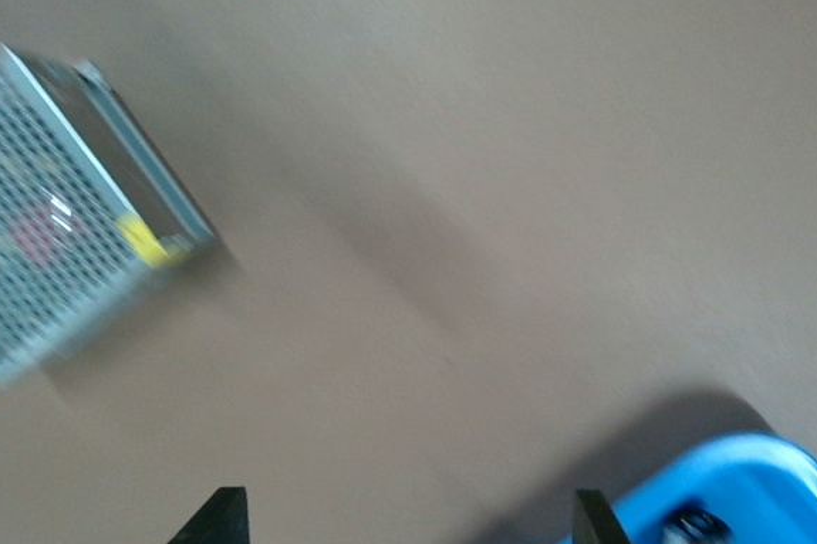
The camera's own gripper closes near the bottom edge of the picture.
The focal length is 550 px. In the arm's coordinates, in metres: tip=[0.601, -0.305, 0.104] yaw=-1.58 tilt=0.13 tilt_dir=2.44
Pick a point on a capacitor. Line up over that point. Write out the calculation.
Capacitor: pixel (695, 540)
Spot straight below the gripper: (443, 394)
Offset right in the picture ≈ 0.114 m
Offset up in the picture ≈ -0.057 m
Picture right, in the arm's axes = (cos(yaw), sin(yaw)) = (cos(-1.58), sin(-1.58)) = (-0.009, -1.000)
Picture up, in the arm's axes = (-sin(yaw), cos(yaw)) = (1.000, -0.009)
Move = offset right × picture right + offset up × picture up = 0.114 × (-0.009, -1.000) + (-0.057) × (1.000, -0.009) = (-0.058, -0.113) m
Target = tip + move = (0.601, -0.305) + (-0.058, -0.113) = (0.543, -0.418) m
Length of the move = √((-0.058)² + (-0.113)²) = 0.127 m
Already lined up (within 0.02 m)? 0.127 ≥ 0.02, so no
